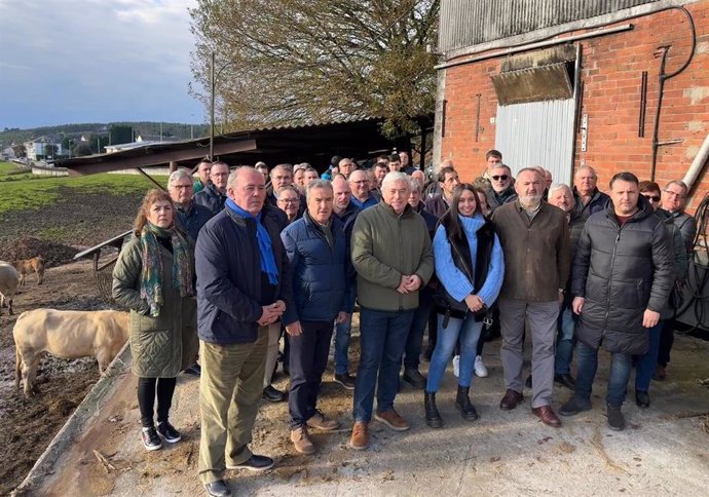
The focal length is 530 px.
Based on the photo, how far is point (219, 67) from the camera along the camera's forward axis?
15445 mm

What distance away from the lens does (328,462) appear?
3.55 metres

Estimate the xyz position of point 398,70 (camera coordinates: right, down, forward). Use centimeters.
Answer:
(103, -422, 1254)

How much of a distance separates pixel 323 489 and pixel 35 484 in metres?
1.92

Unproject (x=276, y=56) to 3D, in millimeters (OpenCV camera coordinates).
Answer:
(-2151, -5314, 14703)

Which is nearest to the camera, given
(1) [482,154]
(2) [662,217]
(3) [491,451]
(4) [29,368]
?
(3) [491,451]

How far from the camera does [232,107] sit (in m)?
15.4

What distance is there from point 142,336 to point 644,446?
360 centimetres

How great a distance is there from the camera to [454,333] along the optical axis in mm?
3990

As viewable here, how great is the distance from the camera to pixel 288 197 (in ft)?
14.9

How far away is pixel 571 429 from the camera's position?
4.00 m

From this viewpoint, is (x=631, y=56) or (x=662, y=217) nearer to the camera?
(x=662, y=217)

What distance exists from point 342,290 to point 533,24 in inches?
256

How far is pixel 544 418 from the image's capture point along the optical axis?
159 inches

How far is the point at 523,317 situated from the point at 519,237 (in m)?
0.65

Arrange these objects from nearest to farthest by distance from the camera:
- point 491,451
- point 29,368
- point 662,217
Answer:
point 491,451 → point 662,217 → point 29,368

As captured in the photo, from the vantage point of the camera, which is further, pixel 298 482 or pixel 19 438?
pixel 19 438

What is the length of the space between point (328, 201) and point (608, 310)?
2.20 meters

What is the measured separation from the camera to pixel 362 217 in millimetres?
3641

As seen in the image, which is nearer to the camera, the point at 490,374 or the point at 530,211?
the point at 530,211

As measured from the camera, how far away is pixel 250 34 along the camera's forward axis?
47.8ft

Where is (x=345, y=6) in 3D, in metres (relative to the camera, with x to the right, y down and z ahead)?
(-0.23, -6.26, 13.71)

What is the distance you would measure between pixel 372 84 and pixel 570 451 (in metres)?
11.1
